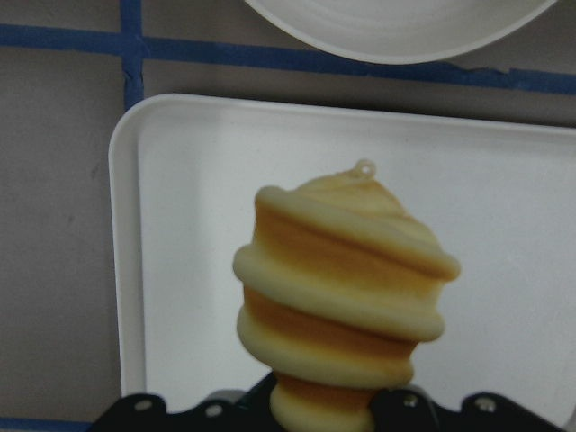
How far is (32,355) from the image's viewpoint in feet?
0.85

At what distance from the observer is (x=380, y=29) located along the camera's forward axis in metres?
0.19

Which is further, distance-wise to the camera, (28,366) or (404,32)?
(28,366)

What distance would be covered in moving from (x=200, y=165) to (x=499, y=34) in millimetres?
153

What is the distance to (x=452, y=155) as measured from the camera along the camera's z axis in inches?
8.69

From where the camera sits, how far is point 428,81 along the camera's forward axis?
0.21m

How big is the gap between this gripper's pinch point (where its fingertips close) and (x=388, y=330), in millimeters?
64

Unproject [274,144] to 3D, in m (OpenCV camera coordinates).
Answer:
(-0.010, -0.036, 0.216)

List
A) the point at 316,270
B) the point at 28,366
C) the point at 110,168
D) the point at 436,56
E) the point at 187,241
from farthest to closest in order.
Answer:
the point at 28,366 → the point at 187,241 → the point at 110,168 → the point at 436,56 → the point at 316,270

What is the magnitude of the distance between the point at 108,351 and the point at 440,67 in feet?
0.83

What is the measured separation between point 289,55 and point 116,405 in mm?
167

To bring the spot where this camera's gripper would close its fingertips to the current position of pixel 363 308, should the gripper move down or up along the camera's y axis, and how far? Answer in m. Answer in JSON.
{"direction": "up", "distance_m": 0.036}

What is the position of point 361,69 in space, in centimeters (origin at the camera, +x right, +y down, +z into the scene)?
(3.4, -7.2, 20.8)

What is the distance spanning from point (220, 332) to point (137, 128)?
128mm

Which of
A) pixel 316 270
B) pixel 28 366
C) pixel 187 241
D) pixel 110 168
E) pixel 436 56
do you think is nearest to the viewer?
pixel 316 270

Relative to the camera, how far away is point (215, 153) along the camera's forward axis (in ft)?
0.71

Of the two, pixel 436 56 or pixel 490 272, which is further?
pixel 490 272

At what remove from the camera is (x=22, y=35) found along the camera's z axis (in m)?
0.20

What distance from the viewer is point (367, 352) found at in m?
0.11

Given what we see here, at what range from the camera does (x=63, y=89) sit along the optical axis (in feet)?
0.68

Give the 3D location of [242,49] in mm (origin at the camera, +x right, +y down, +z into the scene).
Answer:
(-25, -80, 203)

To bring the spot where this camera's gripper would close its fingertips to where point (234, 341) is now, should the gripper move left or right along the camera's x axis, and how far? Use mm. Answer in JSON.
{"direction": "left", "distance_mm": 47}

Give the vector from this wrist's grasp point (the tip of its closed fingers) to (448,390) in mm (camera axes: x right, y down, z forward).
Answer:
(90, 55, 111)

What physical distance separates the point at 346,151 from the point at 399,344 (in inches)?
5.04

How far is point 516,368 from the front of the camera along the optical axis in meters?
0.27

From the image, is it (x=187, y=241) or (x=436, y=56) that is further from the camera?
(x=187, y=241)

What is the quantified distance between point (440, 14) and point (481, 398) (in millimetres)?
165
